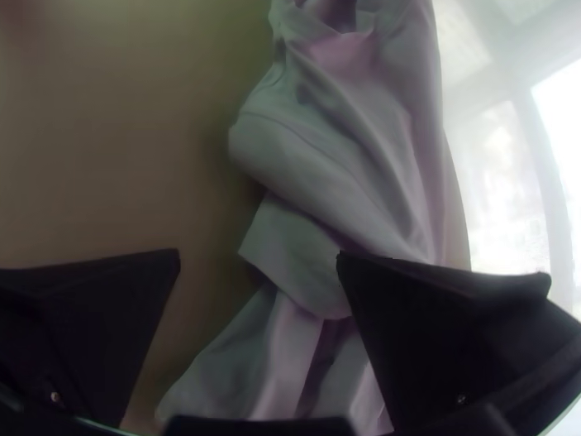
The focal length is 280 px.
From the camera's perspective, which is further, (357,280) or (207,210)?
(207,210)

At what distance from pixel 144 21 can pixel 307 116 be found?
6.41 inches

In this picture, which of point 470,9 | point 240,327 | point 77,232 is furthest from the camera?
point 470,9

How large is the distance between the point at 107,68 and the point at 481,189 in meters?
0.71

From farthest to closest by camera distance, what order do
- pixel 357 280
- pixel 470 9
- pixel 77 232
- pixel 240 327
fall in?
pixel 470 9
pixel 240 327
pixel 77 232
pixel 357 280

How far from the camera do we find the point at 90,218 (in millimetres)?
135

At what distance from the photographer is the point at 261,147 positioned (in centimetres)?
15.8

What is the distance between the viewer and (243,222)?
0.624 feet

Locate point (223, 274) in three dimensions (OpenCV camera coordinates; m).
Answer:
(-0.042, 0.036, 0.176)

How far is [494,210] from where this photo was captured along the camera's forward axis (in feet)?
1.73

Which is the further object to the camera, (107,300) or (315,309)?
(315,309)

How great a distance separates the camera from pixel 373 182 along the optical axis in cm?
16.7

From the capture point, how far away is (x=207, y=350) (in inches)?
6.17

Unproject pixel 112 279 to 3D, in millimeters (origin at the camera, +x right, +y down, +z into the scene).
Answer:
(-46, 18, 64)

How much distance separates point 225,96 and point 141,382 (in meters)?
0.21

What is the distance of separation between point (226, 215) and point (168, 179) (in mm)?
45

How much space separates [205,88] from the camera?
0.19 m

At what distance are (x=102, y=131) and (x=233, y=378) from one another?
6.50 inches

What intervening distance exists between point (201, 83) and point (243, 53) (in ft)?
0.19

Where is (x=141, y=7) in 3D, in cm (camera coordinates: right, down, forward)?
(-12.5, -17.9, 16.9)

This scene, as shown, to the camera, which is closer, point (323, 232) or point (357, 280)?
point (357, 280)

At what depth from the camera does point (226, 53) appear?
0.21m

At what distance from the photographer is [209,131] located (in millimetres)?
188
